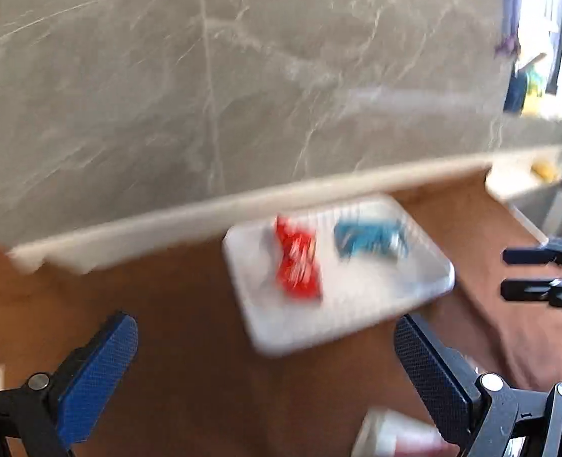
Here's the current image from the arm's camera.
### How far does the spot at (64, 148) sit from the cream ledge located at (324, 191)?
16.0 inches

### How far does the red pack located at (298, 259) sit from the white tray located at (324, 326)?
3.8 inches

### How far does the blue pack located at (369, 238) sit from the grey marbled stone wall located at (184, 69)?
13.8 inches

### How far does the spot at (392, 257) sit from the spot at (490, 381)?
16.9 inches

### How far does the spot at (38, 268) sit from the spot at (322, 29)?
21.4 inches

